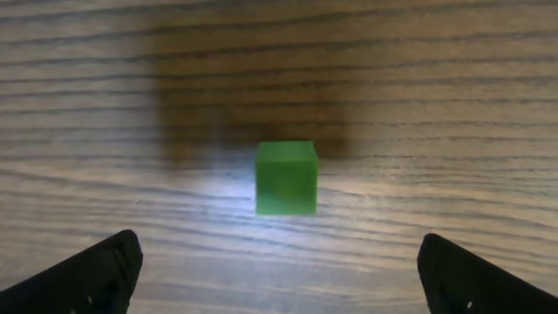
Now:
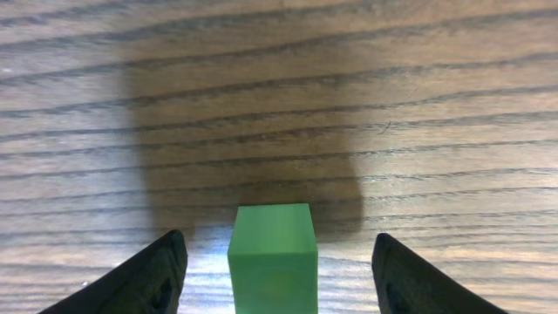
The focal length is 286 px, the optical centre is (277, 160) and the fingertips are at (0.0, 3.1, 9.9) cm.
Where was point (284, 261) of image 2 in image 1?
[293, 168]
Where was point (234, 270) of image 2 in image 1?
[258, 174]
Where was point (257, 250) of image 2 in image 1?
[276, 159]
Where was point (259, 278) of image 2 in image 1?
[275, 181]
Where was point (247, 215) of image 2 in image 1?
[266, 146]
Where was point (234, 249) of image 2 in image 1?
[261, 158]
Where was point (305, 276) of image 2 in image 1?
[307, 180]
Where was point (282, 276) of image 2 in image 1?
[290, 180]
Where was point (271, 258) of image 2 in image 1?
[284, 165]
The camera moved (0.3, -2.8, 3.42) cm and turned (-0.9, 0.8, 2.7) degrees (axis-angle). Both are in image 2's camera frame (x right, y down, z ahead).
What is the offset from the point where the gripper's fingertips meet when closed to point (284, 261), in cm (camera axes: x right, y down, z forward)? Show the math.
Same point in image 1: (293, 168)
Lens distortion: small
With the camera's turn undone = (293, 168) rotated by (0.9, -0.8, -2.7) degrees = (289, 163)
Parallax in y = 163 - 261 = -98 px
Pixels from centre = 163 - 160 = 3 px
Depth = (focal length · move down - pixels from centre · move ahead) / parallax = (286 · (-2.8) - 3 · 3.42) / (-98) = (-800.8 - 10.26) / (-98) = -811.06 / (-98) = 8.3 cm
Right of the camera = (x - centre x) · depth / focal length = (284 - 277) · 8.3 / 286 = 0.2 cm
Down from the camera = (y - centre y) · depth / focal length = (261 - 160) · 8.3 / 286 = 2.9 cm
From the fingertips = (right, down, depth) - fingertips = (0.2, 2.9, 8.3) - (0.0, 3.1, 9.9) = (0.2, -0.2, -1.6) cm
If I closed now, would that point be between the fingertips? yes
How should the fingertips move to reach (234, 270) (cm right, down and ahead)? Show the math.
Same point in image 1: (258, 174)
Lens distortion: small
With the camera's turn undone = (258, 174) rotated by (0.9, -0.8, -2.7) degrees = (255, 170)
Parallax in y = 170 - 270 = -100 px
Pixels from centre = 170 - 160 = 10 px
Depth = (focal length · move down - pixels from centre · move ahead) / parallax = (286 · (-2.8) - 10 · 3.42) / (-100) = (-800.8 - 34.2) / (-100) = -835 / (-100) = 8.3 cm
Right of the camera = (x - centre x) · depth / focal length = (234 - 277) · 8.3 / 286 = -1.2 cm
Down from the camera = (y - centre y) · depth / focal length = (270 - 160) · 8.3 / 286 = 3.2 cm
From the fingertips = (right, down, depth) - fingertips = (-1.2, 3.2, 8.3) - (0.0, 3.1, 9.9) = (-1.2, 0.1, -1.6) cm
If I closed now, would that point be between the fingertips? yes
